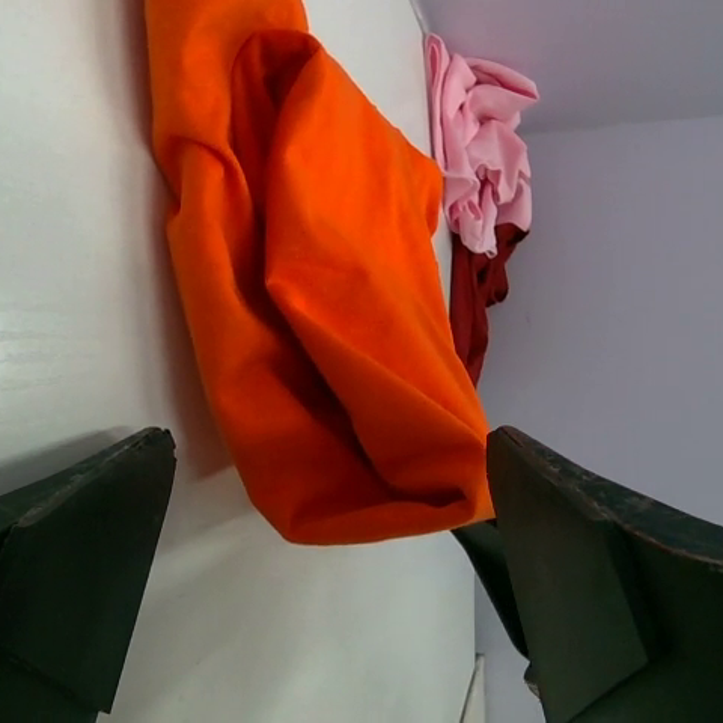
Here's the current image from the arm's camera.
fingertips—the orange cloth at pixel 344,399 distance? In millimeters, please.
approximately 19mm
